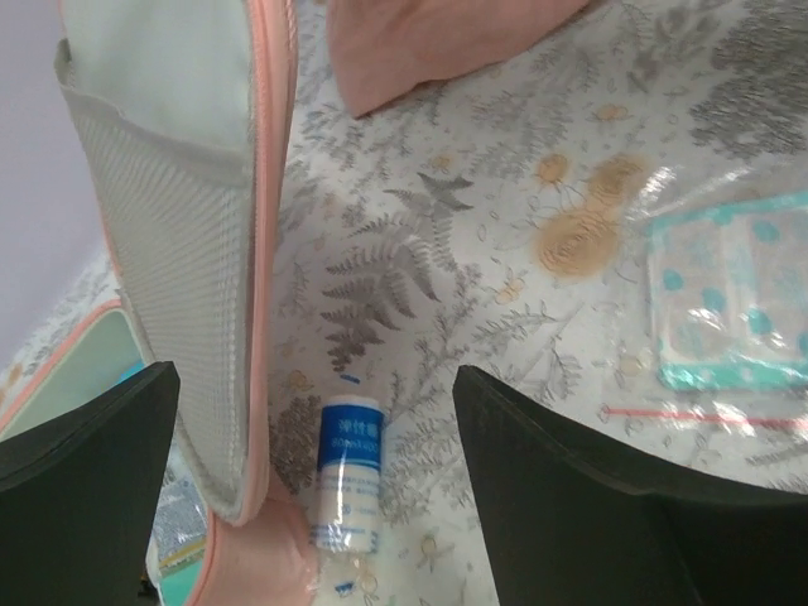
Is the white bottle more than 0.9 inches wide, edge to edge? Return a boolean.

true

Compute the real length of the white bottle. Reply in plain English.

I make the white bottle about 3.2 inches.

